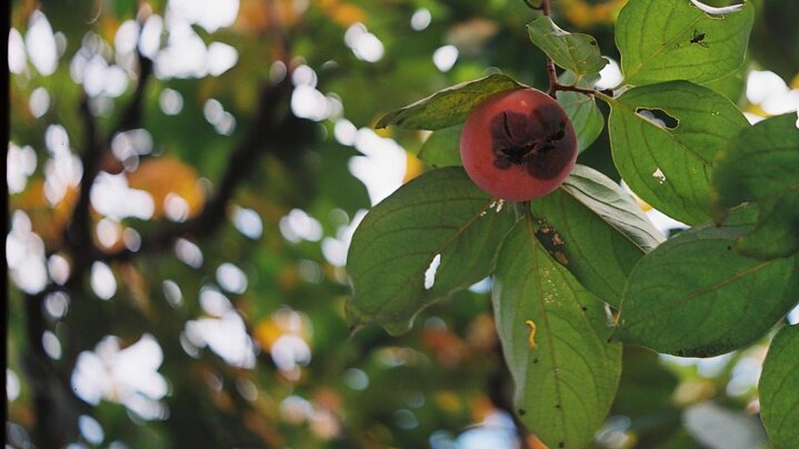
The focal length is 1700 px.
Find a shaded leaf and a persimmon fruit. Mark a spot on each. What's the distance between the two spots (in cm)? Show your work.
Shaded leaf: at (553, 346), depth ≈ 88.3 cm
Persimmon fruit: at (518, 145), depth ≈ 82.7 cm
Gap in the image plane ≈ 10.8 cm
Depth gap = 88.3 − 82.7 = 5.6 cm
Total distance = √(gap in the image plane² + depth gap²) = √(10.8² + 5.6²) = 12.2 cm
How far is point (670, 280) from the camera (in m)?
0.813
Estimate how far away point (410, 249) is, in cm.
87.1
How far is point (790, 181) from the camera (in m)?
0.794
